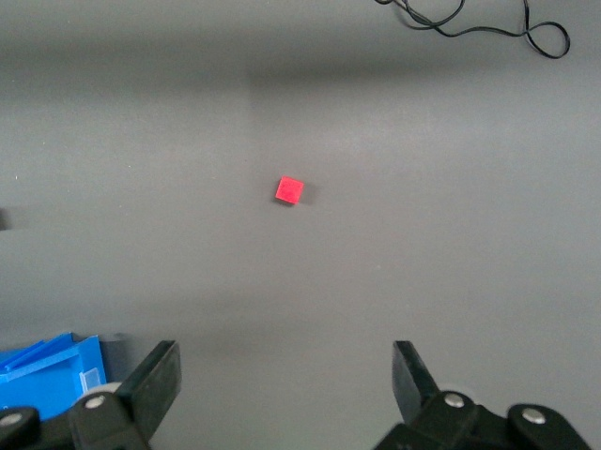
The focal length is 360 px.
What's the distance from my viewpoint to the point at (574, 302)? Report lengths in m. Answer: 0.628
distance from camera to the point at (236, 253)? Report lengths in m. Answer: 0.626
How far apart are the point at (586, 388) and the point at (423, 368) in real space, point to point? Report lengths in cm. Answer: 74.3
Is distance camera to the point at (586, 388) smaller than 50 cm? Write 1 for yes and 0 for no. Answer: 0
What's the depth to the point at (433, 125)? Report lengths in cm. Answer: 59.2
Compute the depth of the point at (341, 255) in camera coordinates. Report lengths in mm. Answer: 623
